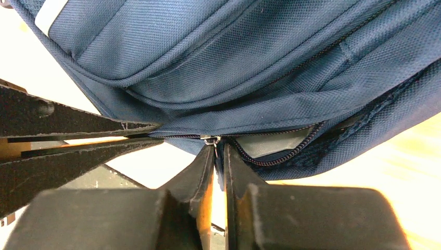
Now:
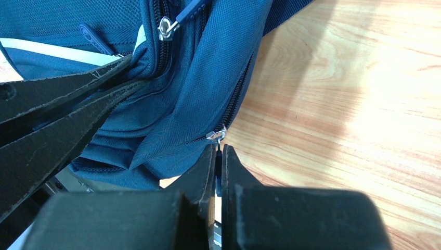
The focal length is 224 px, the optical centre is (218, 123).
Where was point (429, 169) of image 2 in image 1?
out of view
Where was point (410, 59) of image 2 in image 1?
out of view
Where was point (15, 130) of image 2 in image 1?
moved
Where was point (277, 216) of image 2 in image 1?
on the gripper
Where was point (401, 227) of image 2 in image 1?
out of view
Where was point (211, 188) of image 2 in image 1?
on the gripper
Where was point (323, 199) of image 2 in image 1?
on the gripper
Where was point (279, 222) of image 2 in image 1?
on the gripper
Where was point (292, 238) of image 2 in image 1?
on the gripper
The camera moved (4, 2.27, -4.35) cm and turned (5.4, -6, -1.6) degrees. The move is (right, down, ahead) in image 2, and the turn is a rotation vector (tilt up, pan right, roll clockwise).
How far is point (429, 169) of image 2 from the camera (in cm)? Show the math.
In image 1: out of view, so can't triangulate
Depth ≈ 14.2 cm
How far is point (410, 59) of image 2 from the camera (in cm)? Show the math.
In image 1: out of view, so can't triangulate
Depth ≈ 14.2 cm
